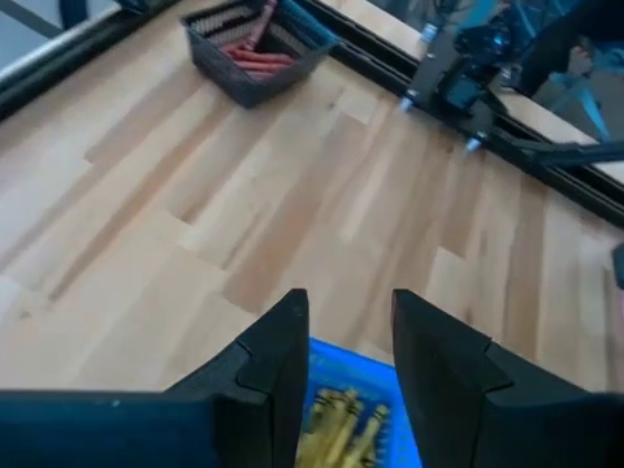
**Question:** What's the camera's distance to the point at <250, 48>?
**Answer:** Approximately 0.497 m.

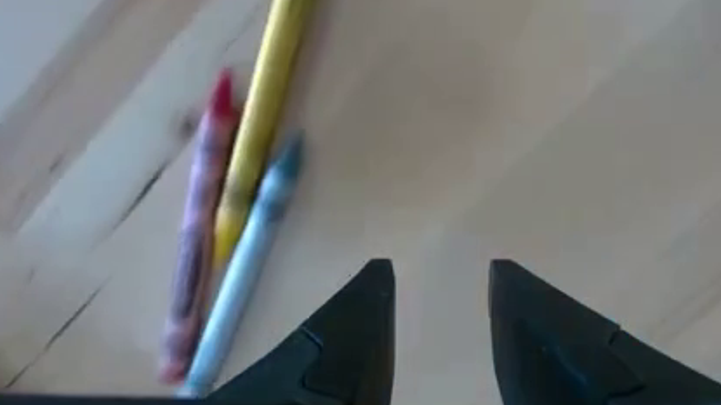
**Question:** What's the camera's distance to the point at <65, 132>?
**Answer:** Approximately 0.161 m.

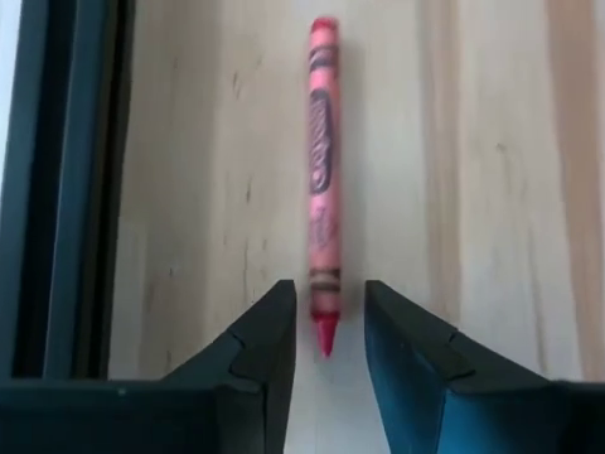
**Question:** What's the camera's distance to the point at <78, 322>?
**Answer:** Approximately 0.093 m.

